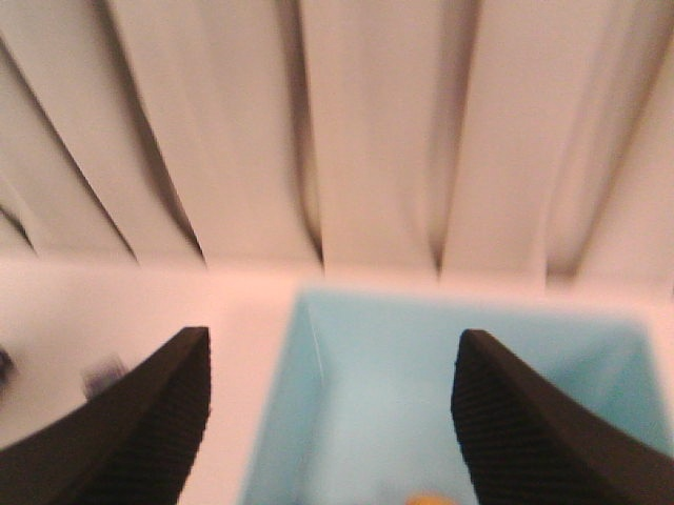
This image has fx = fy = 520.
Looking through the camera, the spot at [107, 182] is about 464 mm away.
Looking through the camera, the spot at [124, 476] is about 71 mm away.
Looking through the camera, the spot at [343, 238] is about 492 mm away.
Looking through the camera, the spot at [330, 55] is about 345 mm away.
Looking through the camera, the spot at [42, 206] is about 512 mm away.
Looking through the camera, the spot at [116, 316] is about 517 mm away.
